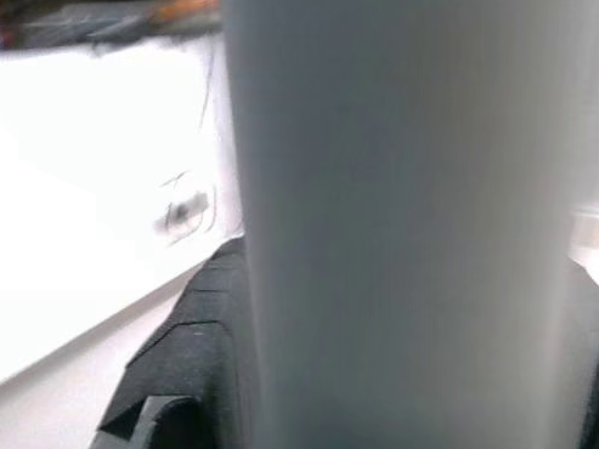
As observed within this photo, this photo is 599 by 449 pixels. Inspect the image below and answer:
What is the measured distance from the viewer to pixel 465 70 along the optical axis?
0.043m

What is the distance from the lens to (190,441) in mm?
63

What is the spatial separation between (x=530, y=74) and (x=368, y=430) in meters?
0.044

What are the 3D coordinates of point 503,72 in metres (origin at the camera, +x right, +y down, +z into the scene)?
(0.018, -0.014, 0.043)

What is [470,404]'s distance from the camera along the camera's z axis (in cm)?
5.7

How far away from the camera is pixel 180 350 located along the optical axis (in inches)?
2.66

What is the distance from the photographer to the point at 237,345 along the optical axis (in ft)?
0.228

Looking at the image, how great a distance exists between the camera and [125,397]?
0.063 metres

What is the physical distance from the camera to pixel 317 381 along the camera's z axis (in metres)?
0.059

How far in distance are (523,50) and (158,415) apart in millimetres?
56

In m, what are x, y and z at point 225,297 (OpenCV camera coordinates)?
(-0.011, 0.011, 0.075)

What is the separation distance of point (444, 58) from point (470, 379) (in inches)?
1.41

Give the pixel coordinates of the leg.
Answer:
(401,221)

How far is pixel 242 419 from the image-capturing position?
0.069m

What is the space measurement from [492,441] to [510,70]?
0.044 m
